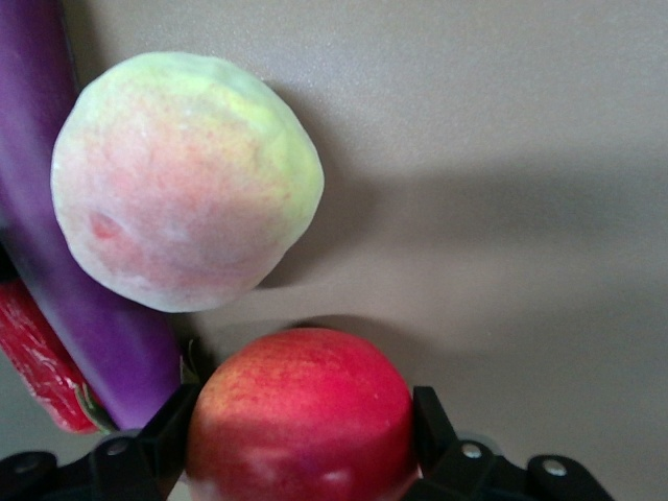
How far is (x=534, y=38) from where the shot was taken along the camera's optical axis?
0.427ft

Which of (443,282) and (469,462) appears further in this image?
(443,282)

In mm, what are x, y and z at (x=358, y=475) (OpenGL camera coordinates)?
(6, -60, -108)

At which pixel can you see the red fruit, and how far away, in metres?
(302, 416), 0.109 metres

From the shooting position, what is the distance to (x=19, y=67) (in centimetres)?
12.5

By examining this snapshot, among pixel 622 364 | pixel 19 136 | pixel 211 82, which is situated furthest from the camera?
pixel 622 364

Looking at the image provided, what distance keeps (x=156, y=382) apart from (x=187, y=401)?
0.02 meters

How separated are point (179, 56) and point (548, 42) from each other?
114mm

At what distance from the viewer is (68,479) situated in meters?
0.10

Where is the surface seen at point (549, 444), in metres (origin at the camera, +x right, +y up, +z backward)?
(0.087, -0.078, -0.163)

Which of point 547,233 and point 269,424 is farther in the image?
point 547,233

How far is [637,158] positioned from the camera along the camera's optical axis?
0.13 metres

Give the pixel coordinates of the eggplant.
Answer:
(60,241)

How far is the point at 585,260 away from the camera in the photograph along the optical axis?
0.471ft

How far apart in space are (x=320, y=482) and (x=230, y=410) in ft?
0.10

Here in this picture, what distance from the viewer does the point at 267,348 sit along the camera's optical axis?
0.426ft

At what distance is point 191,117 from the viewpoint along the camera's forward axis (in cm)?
9.6

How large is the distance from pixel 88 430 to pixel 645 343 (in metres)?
0.22

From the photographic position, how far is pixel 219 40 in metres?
0.15
